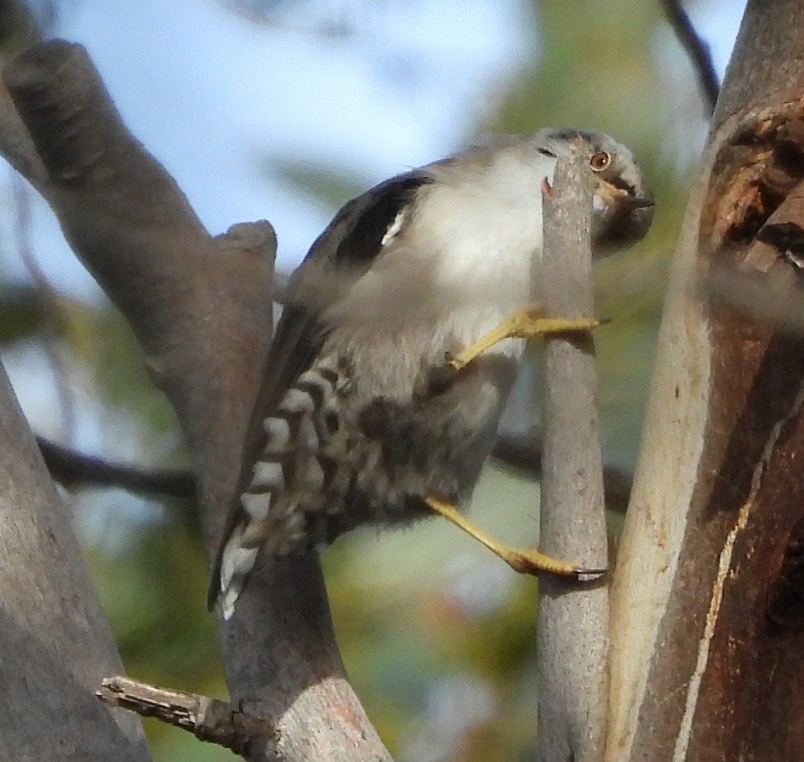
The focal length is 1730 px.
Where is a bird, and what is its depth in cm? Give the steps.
Location: (408, 349)
Edge pixels: (223, 614), (565, 132)
Size in pixels = √((565 - 223)² + (614 - 132)²) = 591 px
True size ≈ 9.3 cm
Distance from the camera = focal length × true size / size in pixels = 1730 × 9.3 / 591 = 27.2 cm
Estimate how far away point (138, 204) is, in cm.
25.9
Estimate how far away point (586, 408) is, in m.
0.224
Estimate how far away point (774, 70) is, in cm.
21.7
